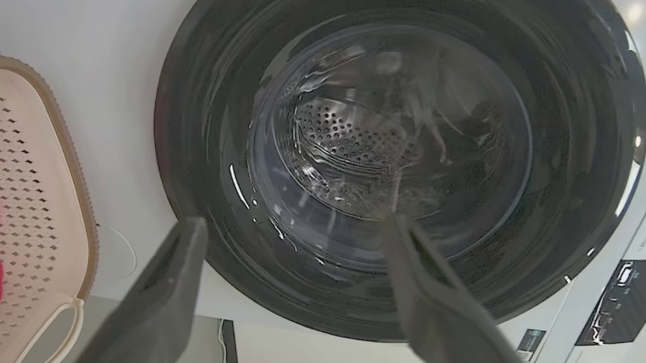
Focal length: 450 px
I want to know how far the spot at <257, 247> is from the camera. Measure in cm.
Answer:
58.0 cm
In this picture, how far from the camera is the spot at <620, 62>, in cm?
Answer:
41.2 cm
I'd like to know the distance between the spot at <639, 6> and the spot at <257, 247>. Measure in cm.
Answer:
47.2 cm
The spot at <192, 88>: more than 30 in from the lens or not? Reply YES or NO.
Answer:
NO
